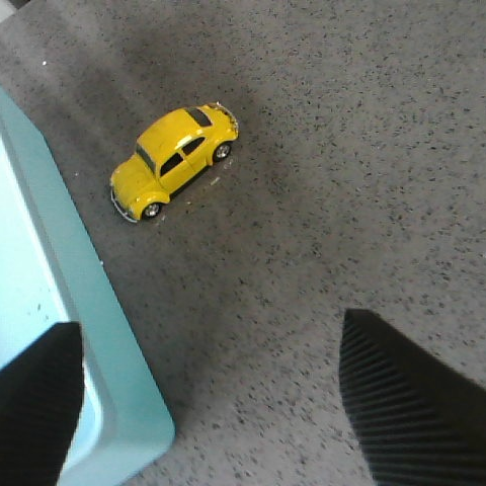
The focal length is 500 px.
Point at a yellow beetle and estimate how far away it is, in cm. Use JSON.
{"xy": [189, 139], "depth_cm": 35.6}
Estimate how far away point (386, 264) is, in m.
0.307
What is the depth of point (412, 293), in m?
0.295
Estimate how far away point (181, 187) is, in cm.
38.0
